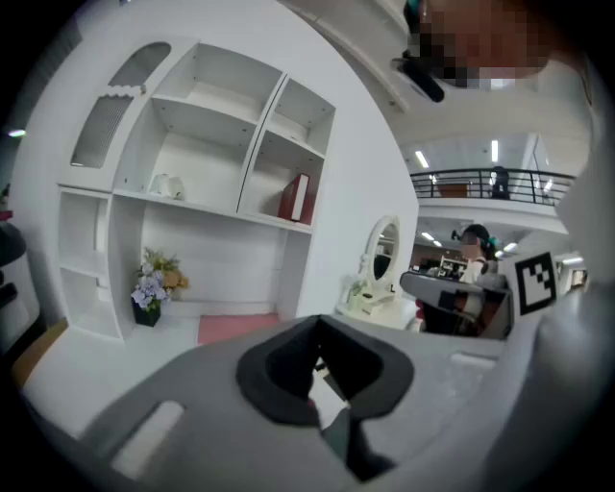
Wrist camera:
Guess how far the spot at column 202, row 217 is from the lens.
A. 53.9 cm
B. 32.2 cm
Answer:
A
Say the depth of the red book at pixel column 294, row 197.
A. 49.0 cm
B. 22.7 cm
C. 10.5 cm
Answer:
A
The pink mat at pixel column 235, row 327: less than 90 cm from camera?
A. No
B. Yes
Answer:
B
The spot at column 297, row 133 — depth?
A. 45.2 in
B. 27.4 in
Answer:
B
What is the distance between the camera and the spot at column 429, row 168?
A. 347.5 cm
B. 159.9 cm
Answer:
A
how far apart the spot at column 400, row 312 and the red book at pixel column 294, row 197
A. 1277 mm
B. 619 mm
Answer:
A
